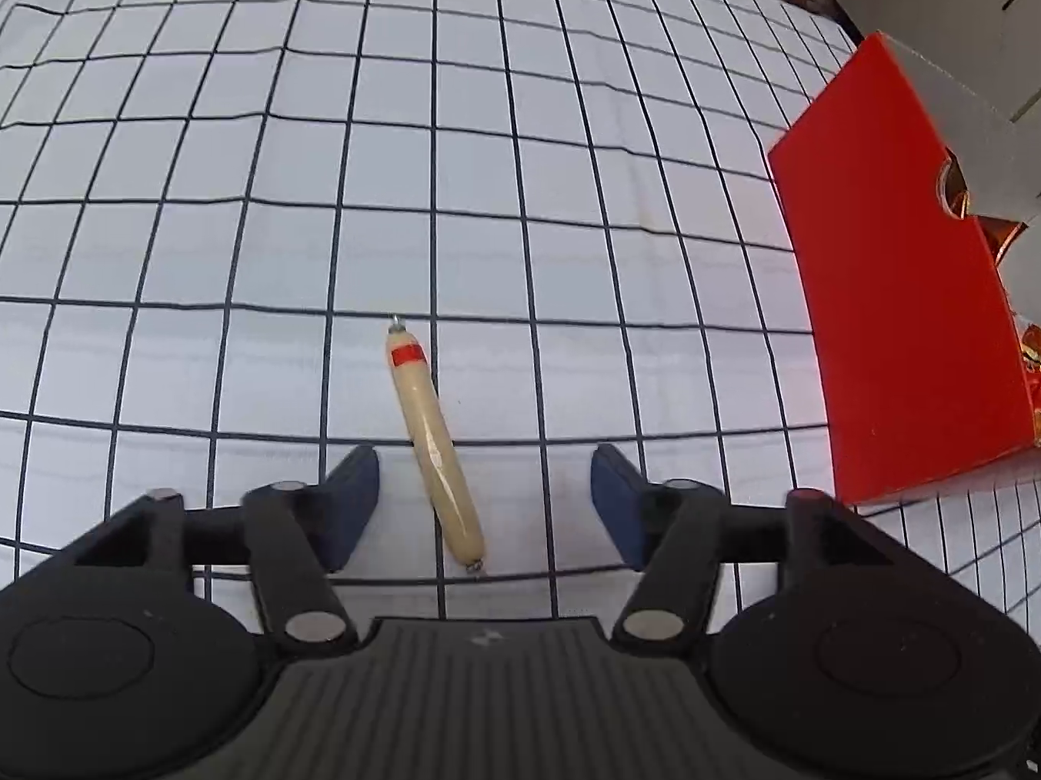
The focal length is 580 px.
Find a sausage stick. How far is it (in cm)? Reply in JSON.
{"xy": [435, 446], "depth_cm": 18.3}
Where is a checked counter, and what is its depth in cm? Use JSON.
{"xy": [261, 192], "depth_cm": 21.9}
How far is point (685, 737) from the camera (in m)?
0.042
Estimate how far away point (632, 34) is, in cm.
32.3
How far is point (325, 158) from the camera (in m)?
0.233
